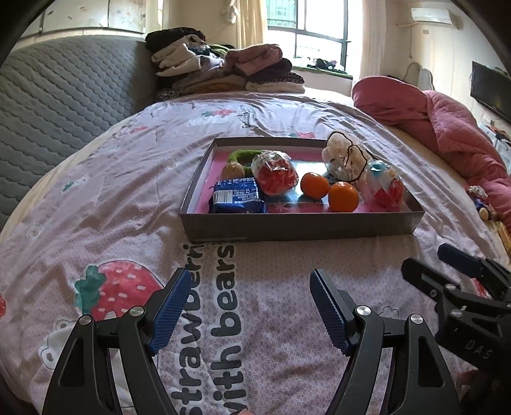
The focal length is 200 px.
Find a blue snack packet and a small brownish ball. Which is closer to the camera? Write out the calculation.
Blue snack packet: pixel (238, 195), depth ~ 21.0 cm
Small brownish ball: pixel (232, 169), depth ~ 25.7 cm
Compare the depths: 21.0 < 25.7
Answer: blue snack packet
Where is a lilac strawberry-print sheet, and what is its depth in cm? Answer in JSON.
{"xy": [128, 198], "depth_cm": 25.2}
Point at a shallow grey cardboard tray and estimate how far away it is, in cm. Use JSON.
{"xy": [300, 227], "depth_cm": 19.2}
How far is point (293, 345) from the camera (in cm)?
12.3
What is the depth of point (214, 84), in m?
1.032
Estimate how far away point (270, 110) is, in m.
0.589
